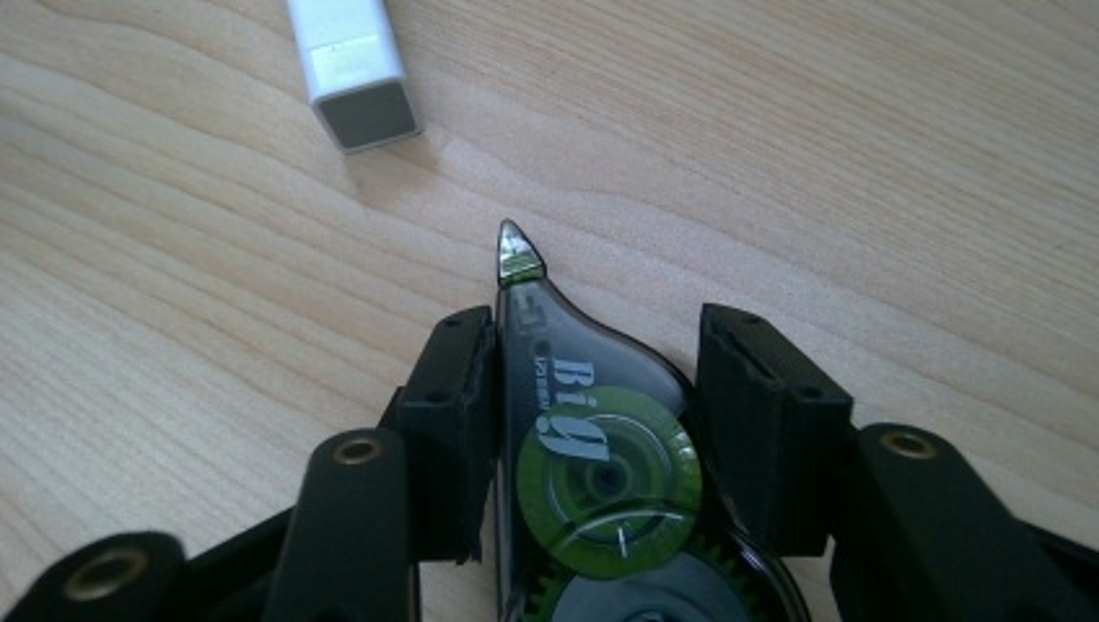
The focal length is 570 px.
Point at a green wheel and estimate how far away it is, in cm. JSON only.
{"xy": [613, 501], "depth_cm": 7.8}
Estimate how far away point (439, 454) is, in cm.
6.9
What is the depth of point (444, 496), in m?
0.070
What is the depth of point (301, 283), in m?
0.119
